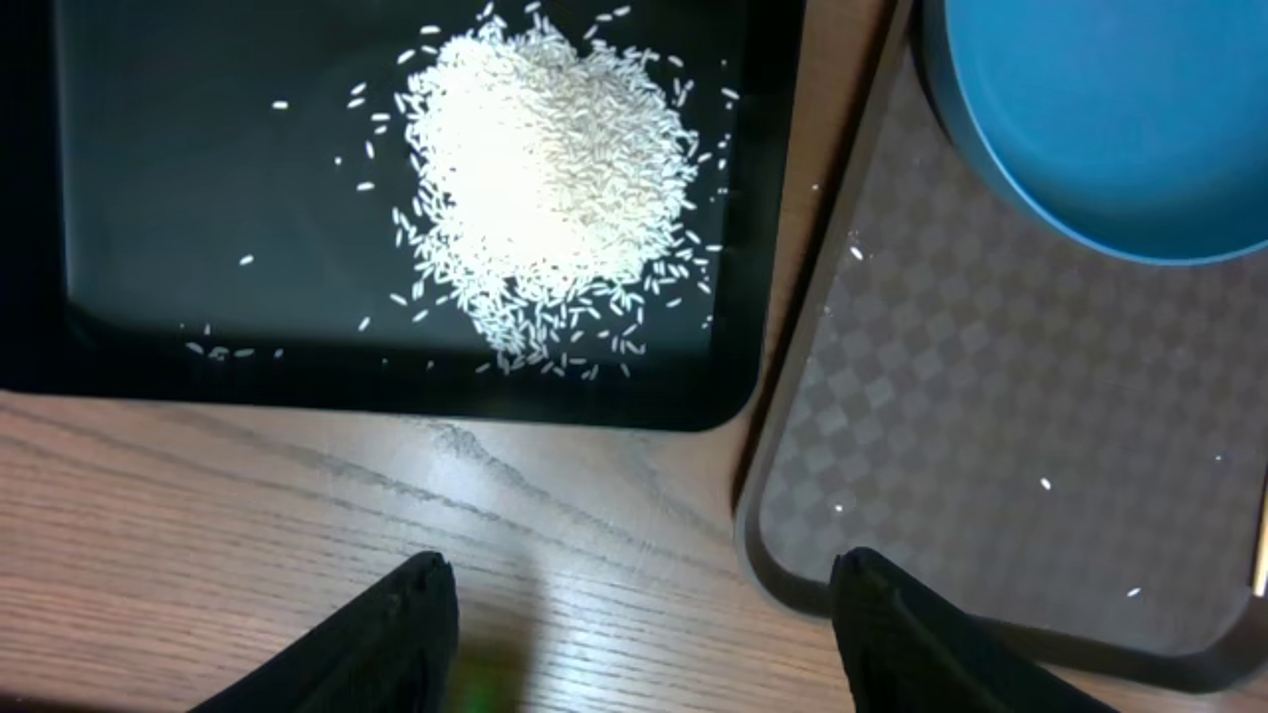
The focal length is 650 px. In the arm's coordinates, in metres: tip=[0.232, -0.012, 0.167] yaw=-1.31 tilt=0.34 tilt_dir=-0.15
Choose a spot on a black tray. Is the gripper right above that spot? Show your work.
Black tray: at (173, 179)
Where the gripper would land: (576, 379)
Offset right in the image ≈ -0.150 m
Offset up in the image ≈ 0.078 m
Image right, in the arm's axes = (cos(yaw), sin(yaw)) = (cos(-1.31), sin(-1.31)) = (0.258, -0.966)
Image up, in the arm's axes = (-sin(yaw), cos(yaw)) = (0.966, 0.258)
Move = offset right × image right + offset up × image up = -0.150 × (0.258, -0.966) + 0.078 × (0.966, 0.258) = (0.037, 0.165) m
Target = tip + move = (0.232, -0.012) + (0.037, 0.165) = (0.269, 0.153) m
Distance to move = √(0.037² + 0.165²) = 0.169 m
Lined up (within 0.02 m)? 0.169 ≥ 0.02, so no
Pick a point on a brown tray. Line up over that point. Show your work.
Brown tray: at (1011, 438)
Where the gripper would land: (576, 379)
Offset right in the image ≈ 0.202 m
Offset up in the image ≈ -0.031 m
Image right, in the arm's axes = (cos(yaw), sin(yaw)) = (cos(-1.31), sin(-1.31)) = (0.258, -0.966)
Image up, in the arm's axes = (-sin(yaw), cos(yaw)) = (0.966, 0.258)
Move = offset right × image right + offset up × image up = 0.202 × (0.258, -0.966) + (-0.031) × (0.966, 0.258) = (0.022, -0.203) m
Target = tip + move = (0.232, -0.012) + (0.022, -0.203) = (0.254, -0.215) m
Distance to move = √(0.022² + (-0.203)²) = 0.204 m
Lined up before moving (within 0.02 m)? 0.204 ≥ 0.02, so no
